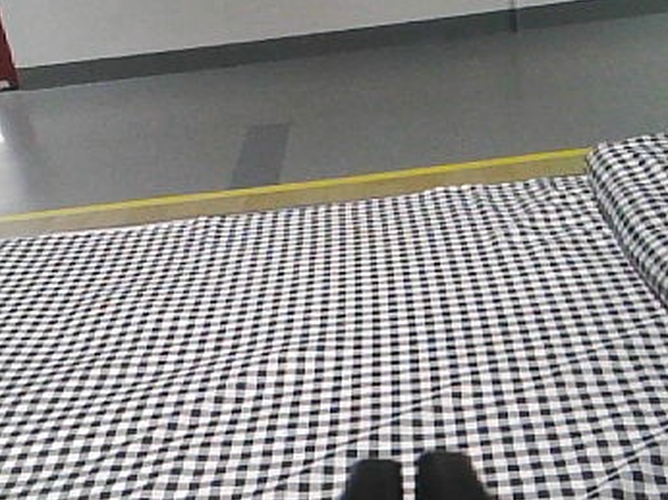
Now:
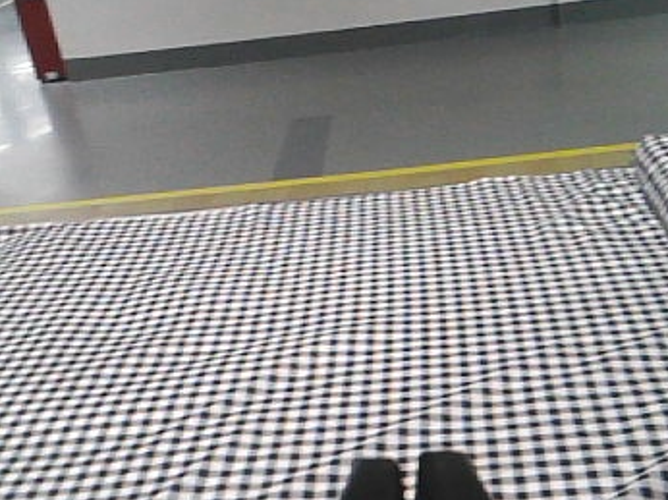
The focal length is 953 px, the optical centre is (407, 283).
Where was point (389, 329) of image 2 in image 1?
[340, 345]
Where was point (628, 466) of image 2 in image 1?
[580, 483]
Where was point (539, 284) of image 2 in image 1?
[495, 296]
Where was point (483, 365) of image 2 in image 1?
[435, 382]
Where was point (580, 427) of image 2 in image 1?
[532, 444]
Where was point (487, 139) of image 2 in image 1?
[446, 145]
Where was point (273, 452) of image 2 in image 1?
[219, 476]
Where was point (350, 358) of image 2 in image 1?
[299, 377]
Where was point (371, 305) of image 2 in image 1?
[323, 321]
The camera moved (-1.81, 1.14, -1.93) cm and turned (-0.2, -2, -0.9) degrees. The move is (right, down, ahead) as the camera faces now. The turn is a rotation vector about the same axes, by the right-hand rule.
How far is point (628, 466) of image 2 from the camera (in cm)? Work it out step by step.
Same point in image 1: (580, 483)
Lens distortion: small
Corrected for the turn = (580, 483) rotated by (0.2, 2, 0.9) degrees = (611, 484)
Parallax in y = 484 - 466 = 18 px
Pixels from centre = 484 - 283 = 201 px
Depth = (focal length * move down - pixels from centre * move ahead) / parallax = (953 * 1.14 - 201 * (-1.93)) / 18 = (1086.42 - (-387.93)) / 18 = 1474.35 / 18 = 81.9 cm
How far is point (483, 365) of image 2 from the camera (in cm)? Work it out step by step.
Same point in image 1: (435, 382)
Lens distortion: small
Corrected for the turn = (435, 382) rotated by (0.2, 2, 0.9) degrees = (467, 379)
Parallax in x = 467 - 483 = -16 px
Pixels from centre = 467 - 407 = 60 px
Depth = (focal length * move right - pixels from centre * move ahead) / parallax = (953 * (-1.81) - 60 * (-1.93)) / (-16) = (-1724.93 - (-115.8)) / (-16) = -1609.13 / (-16) = 100.6 cm
